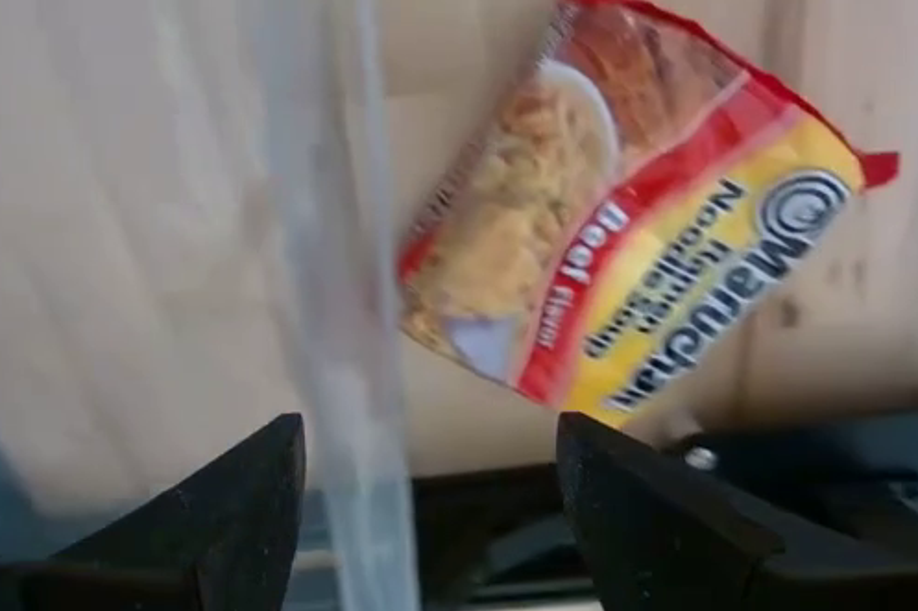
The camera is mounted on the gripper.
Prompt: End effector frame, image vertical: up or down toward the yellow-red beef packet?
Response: In the gripper's camera frame, the direction toward the yellow-red beef packet is up.

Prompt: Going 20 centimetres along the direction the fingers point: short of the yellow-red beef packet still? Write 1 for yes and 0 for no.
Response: 0

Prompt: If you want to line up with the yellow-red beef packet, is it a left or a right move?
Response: Measured against the claw, the yellow-red beef packet lies right.

